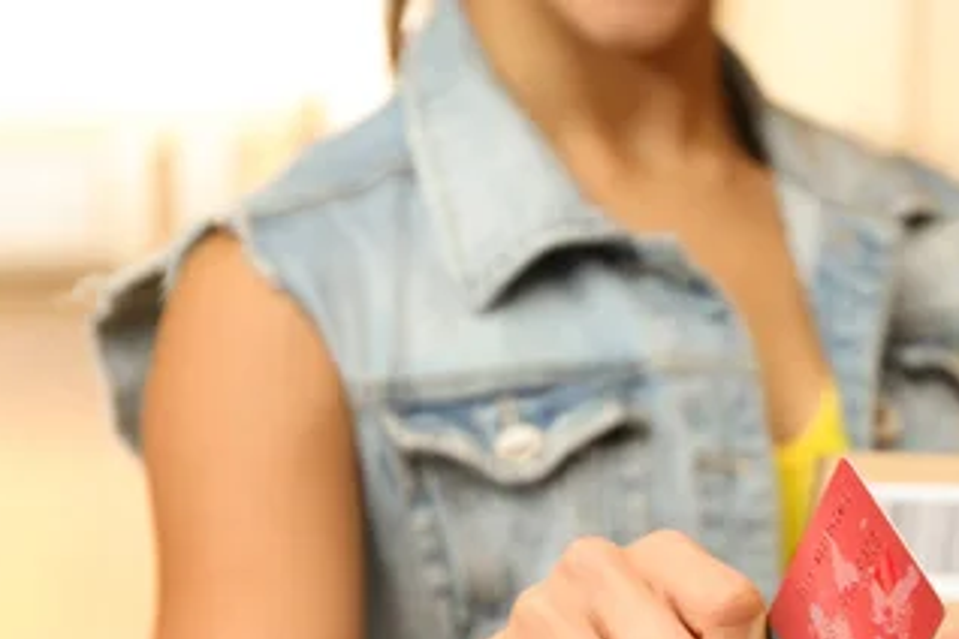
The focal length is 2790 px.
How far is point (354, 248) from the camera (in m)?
0.921
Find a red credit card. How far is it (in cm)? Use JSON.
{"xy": [848, 625], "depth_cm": 69.6}
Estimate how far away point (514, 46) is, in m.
0.990
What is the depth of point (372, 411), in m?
0.903
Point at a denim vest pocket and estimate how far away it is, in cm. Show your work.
Pixel: (517, 489)
Edge pixels: (417, 550), (643, 414)
Apparent size = sqrt((643 - 417)**2 + (550 - 414)**2) = 264 px
Actual size ~ 8.7 cm
Distance = focal length * actual size / apparent size = 2790 * 8.7 / 264 = 91.9 cm
